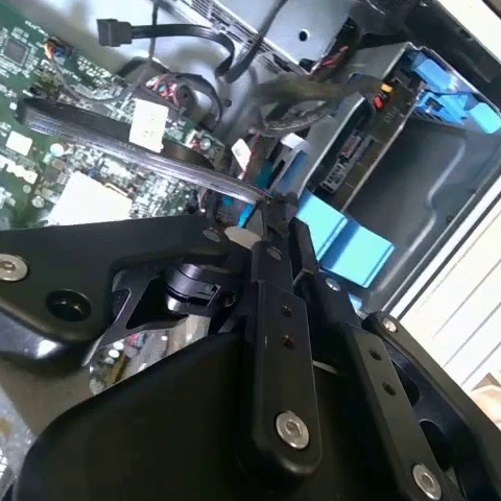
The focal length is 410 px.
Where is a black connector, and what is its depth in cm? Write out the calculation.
Location: (115, 33)
Edges: (98, 32), (132, 32)
Apparent size = 132 − 98 = 34 px
Physical size ≈ 1.9 cm
Distance = focal length × physical size / apparent size = 410 × 1.9 / 34 = 22.9 cm
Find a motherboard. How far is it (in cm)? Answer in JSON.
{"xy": [1, 176], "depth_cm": 28.5}
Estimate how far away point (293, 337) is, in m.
0.085
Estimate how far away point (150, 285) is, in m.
0.103
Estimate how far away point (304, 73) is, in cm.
22.2
